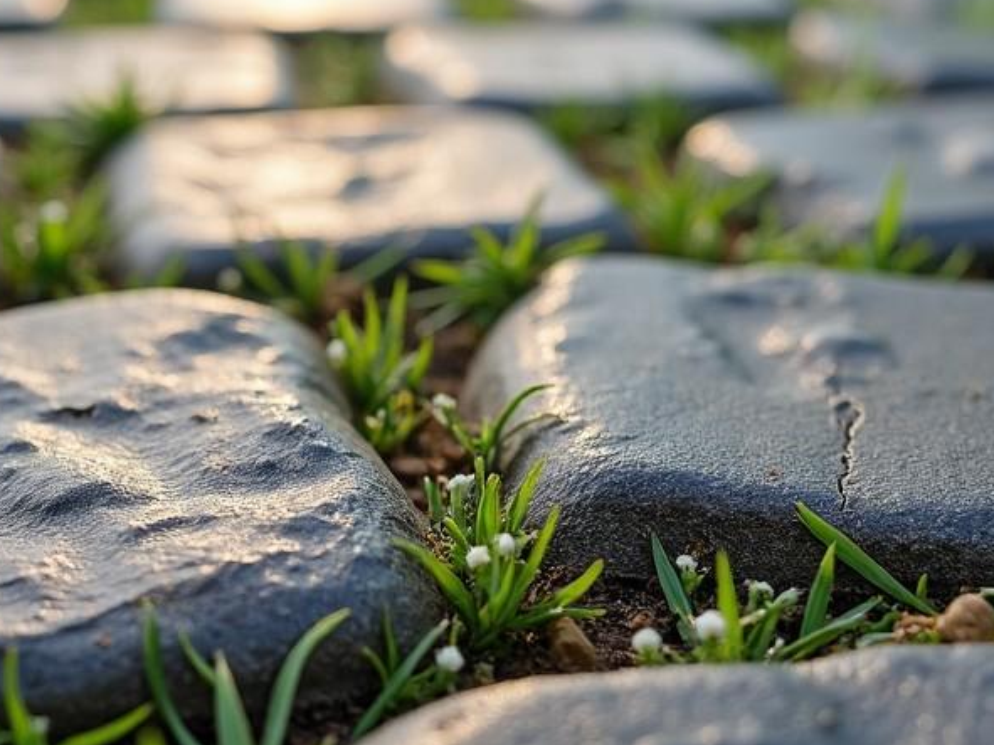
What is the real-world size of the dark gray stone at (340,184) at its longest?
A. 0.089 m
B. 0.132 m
B.
